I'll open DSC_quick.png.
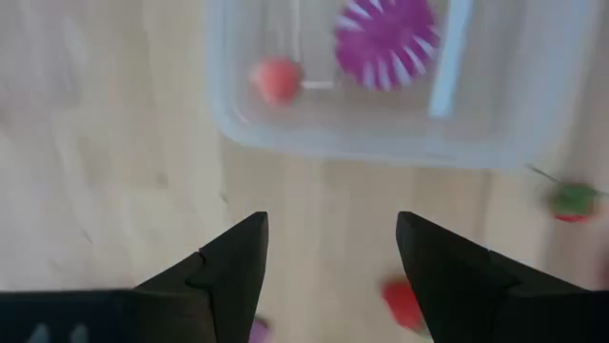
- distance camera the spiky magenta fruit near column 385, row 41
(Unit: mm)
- roughly 158 millimetres
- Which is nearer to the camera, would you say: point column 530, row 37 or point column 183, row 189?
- point column 530, row 37
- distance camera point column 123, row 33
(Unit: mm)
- roughly 218 millimetres
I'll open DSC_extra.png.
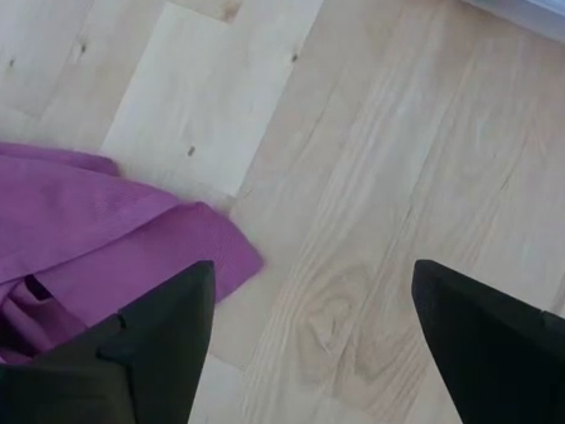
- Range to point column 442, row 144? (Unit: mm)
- roughly 236 millimetres
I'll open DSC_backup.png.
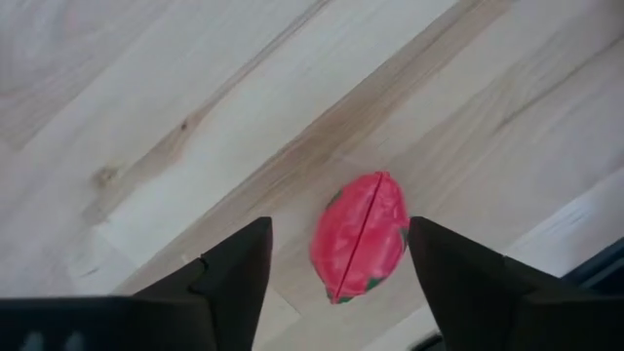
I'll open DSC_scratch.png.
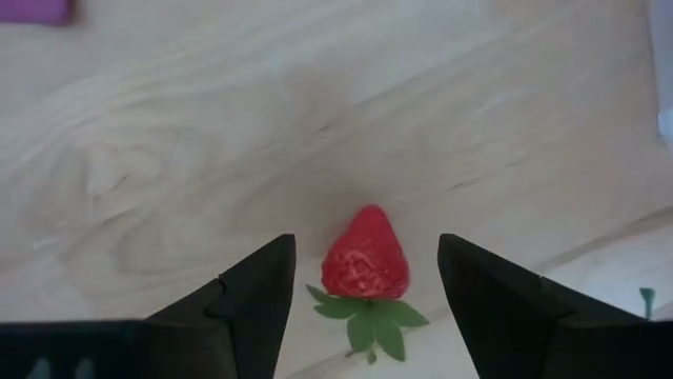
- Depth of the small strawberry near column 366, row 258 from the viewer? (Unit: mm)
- roughly 109 millimetres
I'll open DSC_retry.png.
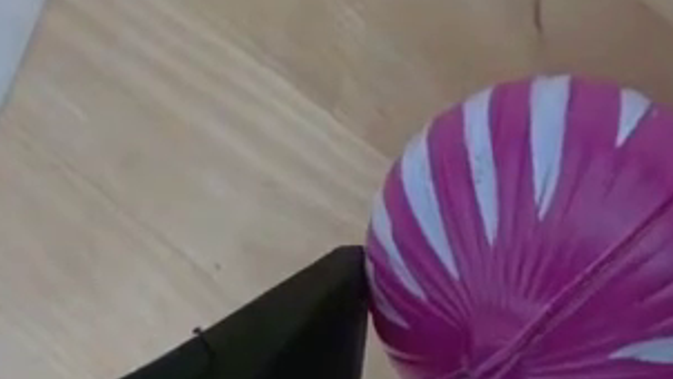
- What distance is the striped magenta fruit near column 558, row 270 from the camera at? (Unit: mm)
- roughly 84 millimetres
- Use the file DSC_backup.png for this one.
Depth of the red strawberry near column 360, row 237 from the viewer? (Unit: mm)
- roughly 151 millimetres
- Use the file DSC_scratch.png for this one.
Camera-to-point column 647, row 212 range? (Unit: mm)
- roughly 145 millimetres
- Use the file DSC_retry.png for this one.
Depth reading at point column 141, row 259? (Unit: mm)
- roughly 164 millimetres
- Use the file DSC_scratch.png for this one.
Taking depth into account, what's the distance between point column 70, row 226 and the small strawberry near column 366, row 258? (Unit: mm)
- roughly 112 millimetres
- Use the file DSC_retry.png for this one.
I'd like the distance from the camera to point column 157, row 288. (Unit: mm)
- roughly 165 millimetres
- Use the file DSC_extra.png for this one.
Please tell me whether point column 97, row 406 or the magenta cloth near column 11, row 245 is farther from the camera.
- the magenta cloth near column 11, row 245
